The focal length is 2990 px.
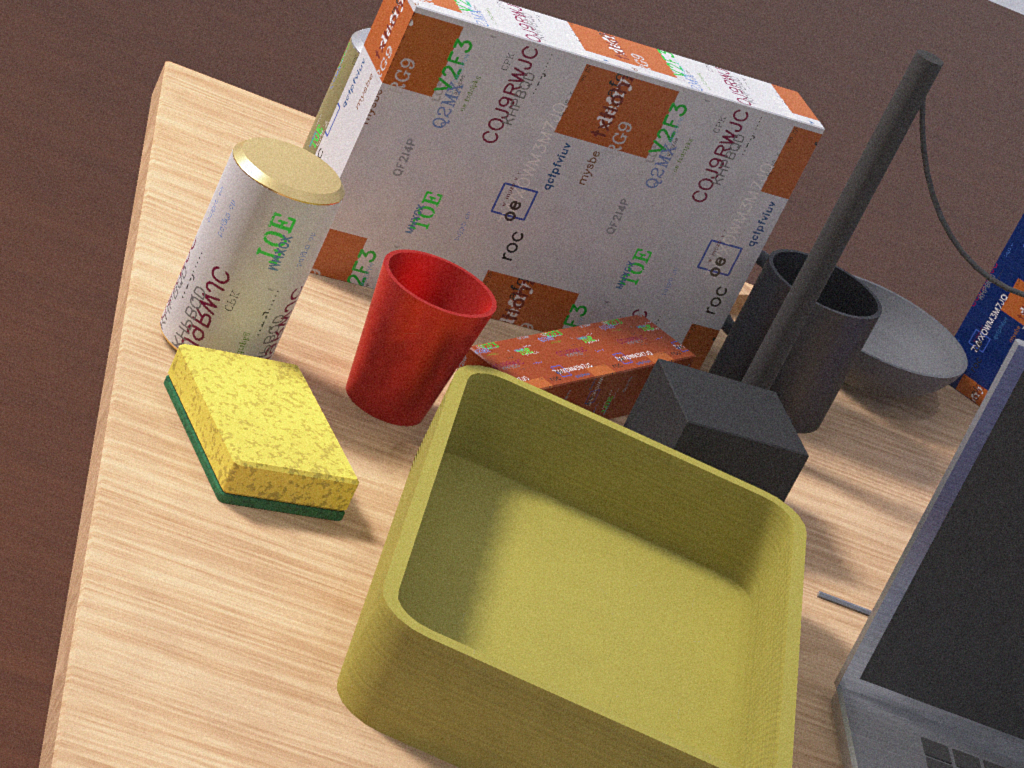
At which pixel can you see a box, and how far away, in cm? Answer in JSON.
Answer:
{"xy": [559, 167], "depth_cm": 183.5}

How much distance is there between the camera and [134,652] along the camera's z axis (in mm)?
1397

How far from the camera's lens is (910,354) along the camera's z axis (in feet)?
6.858

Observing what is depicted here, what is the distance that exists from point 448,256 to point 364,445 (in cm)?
21.8

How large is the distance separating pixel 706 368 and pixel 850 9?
4091mm

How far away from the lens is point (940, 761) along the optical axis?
1.609 metres

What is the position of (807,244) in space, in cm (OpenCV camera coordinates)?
(46.5, -22.0, 470.9)

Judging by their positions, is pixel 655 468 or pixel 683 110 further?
pixel 683 110

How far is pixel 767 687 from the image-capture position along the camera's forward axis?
1.543 meters

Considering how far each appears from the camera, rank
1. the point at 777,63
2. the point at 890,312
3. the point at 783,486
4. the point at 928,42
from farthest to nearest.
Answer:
the point at 928,42 > the point at 777,63 > the point at 890,312 > the point at 783,486

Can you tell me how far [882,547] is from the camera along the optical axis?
183.8 centimetres

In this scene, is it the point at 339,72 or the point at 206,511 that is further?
the point at 339,72

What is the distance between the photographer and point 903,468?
1955mm

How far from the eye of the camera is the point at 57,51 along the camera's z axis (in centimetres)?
412.2

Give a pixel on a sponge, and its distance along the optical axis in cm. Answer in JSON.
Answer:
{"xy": [260, 433], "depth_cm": 157.1}

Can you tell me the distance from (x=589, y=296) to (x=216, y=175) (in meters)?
0.249

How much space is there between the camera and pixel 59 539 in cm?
306.2

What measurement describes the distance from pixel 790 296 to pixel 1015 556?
0.290m

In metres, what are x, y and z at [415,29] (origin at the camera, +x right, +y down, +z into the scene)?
(-0.057, -0.208, 1.757)
